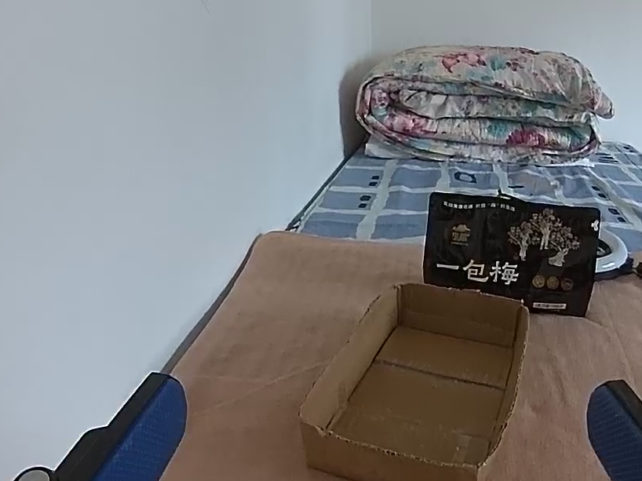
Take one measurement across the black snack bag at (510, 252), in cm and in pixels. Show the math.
True size ≈ 23.5 cm
Endpoints: (424, 242), (595, 263)
Size in pixels = √((595 - 424)² + (263 - 242)²) = 172 px
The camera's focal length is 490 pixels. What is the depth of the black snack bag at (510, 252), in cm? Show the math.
Distance from the camera = focal length · true size / size in pixels = 490 · 23.5 / 172 = 66.9 cm
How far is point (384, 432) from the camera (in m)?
0.443
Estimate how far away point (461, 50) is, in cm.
133.4
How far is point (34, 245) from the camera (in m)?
0.332
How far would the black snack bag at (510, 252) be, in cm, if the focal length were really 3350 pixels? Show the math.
Distance from the camera = focal length · true size / size in pixels = 3350 · 23.5 / 172 = 457.7 cm
